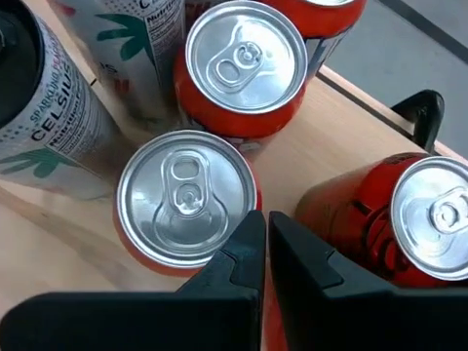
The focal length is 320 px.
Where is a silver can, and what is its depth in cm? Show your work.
Location: (187, 191)
Endpoints: (130, 251), (229, 145)
Size in pixels = sqrt((229 - 130)^2 + (251 - 145)^2) = 145 px
Physical size ≈ 5.6 cm
Distance from the camera = focal length * physical size / size in pixels = 320 * 5.6 / 145 = 12.4 cm
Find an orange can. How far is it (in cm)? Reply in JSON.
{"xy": [324, 19], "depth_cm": 15.2}
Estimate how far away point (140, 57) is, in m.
0.143
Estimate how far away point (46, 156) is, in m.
0.113
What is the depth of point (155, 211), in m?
0.120
